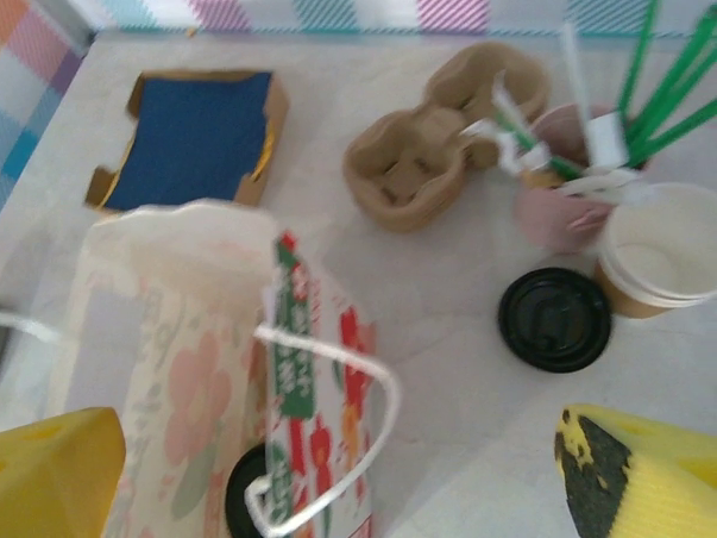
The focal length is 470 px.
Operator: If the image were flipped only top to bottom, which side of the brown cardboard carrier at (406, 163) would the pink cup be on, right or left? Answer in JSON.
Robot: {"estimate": "right"}
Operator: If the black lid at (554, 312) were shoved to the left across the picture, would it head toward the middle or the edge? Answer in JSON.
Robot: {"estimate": "the middle"}
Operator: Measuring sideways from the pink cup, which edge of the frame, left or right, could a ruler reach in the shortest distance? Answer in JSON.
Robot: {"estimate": "right"}
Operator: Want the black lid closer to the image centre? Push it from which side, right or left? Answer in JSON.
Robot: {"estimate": "right"}
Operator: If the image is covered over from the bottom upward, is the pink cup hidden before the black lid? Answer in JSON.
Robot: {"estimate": "no"}
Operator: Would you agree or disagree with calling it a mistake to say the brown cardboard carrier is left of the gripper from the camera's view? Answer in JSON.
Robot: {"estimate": "agree"}
